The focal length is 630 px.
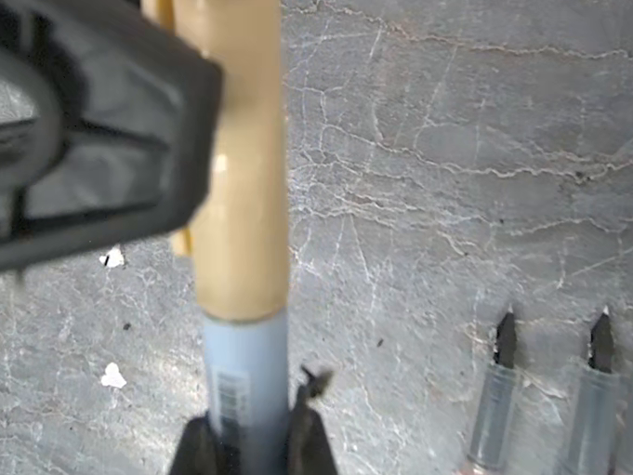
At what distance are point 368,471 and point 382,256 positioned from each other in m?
0.062

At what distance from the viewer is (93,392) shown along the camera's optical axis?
0.246 m

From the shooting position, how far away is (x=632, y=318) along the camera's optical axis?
19.3 cm

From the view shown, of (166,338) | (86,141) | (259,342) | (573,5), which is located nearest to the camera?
(86,141)

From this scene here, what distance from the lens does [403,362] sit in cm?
21.2

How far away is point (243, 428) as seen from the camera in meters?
0.088

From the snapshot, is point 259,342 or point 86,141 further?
point 259,342

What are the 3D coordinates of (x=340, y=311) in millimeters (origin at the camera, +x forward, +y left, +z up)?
(216, -7, -21)

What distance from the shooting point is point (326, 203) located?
216 millimetres

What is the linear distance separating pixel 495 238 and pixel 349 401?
0.067 m

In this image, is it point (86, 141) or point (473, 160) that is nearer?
point (86, 141)

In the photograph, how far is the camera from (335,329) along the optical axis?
0.217 metres

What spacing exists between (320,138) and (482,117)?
5.3cm

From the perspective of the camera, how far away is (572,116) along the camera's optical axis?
19.3 centimetres

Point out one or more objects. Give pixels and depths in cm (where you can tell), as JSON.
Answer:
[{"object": "pale blue plastic pen barrel", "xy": [242, 372], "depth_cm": 8.7}, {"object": "tan plastic cap", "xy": [228, 45]}]

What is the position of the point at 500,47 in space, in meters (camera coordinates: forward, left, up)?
(0.197, -0.057, 0.056)

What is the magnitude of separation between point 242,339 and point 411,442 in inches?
5.50

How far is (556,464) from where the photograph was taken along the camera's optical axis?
0.666 ft
